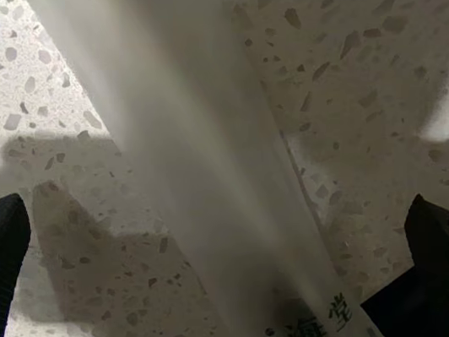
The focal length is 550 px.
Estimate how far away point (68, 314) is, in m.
0.154
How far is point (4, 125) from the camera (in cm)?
12.9
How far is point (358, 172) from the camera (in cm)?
13.7
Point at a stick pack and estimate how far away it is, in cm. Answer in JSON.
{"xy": [208, 145], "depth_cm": 12.2}
